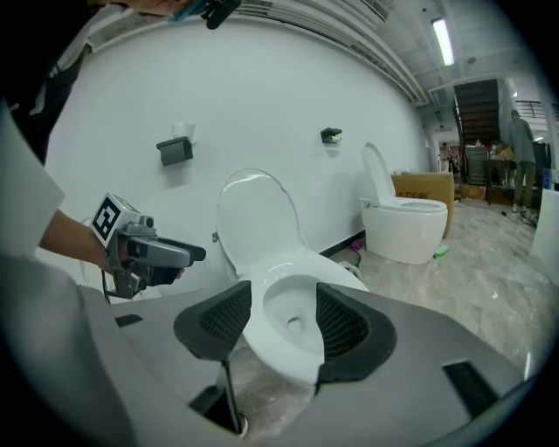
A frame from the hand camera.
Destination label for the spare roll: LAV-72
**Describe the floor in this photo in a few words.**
Grey, marble-look floor

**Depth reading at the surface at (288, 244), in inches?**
23.3 inches

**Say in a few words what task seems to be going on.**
Handling a toilet with hand-held grippers

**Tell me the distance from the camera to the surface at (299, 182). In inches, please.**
38.1 inches

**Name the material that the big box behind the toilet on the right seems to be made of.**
Brown cardboard

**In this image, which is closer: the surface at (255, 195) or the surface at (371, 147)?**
The surface at (255, 195)

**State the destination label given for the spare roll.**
The spare roll's destination label is LAV-72.

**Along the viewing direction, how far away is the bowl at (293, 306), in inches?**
19.8 inches

